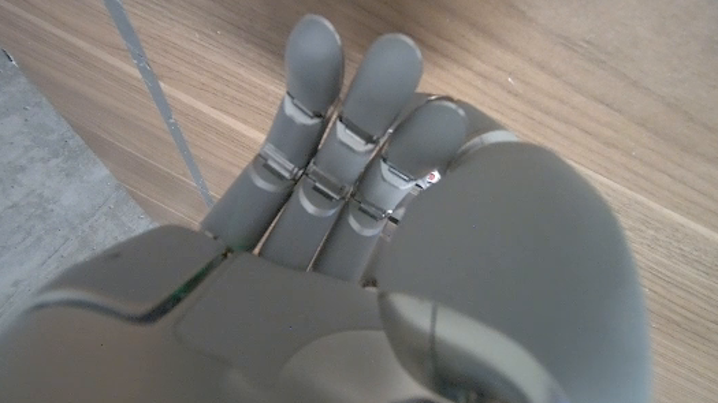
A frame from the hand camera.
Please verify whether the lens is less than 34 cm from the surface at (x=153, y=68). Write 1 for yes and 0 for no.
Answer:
1
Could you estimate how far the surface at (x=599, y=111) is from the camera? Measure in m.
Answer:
The surface at (x=599, y=111) sits about 0.129 m away.
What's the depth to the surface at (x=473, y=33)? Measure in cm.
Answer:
Depth: 12.7 cm.
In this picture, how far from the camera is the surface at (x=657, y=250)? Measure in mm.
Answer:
Roughly 170 mm.
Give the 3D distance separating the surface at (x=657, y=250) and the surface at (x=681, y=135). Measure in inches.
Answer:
Roughly 3.1 in in a straight line.
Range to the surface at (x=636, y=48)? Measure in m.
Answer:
About 0.108 m.
